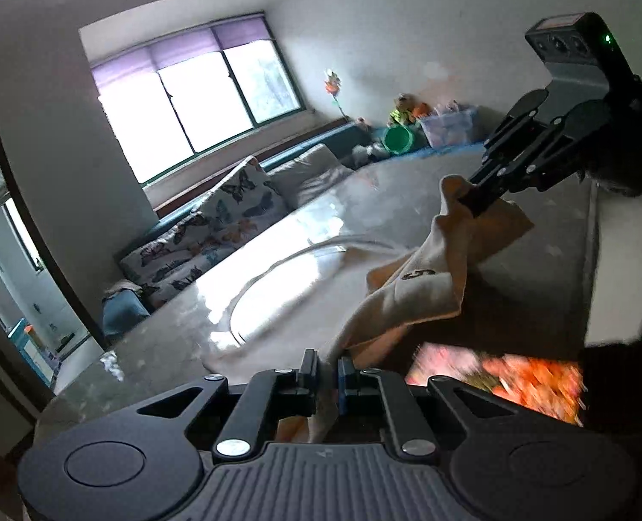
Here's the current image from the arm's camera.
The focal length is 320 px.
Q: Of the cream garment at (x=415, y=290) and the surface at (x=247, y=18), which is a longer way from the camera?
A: Of the pair the cream garment at (x=415, y=290) and the surface at (x=247, y=18), the one farther out is the surface at (x=247, y=18).
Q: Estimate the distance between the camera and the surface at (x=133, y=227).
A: The distance from the camera to the surface at (x=133, y=227) is 1.85 meters.
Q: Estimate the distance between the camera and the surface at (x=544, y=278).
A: The distance between the camera and the surface at (x=544, y=278) comes out to 0.27 meters.
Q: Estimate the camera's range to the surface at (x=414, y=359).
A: In this image, the depth of the surface at (x=414, y=359) is roughly 0.25 meters.
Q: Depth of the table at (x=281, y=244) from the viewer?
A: The depth of the table at (x=281, y=244) is 0.66 meters.
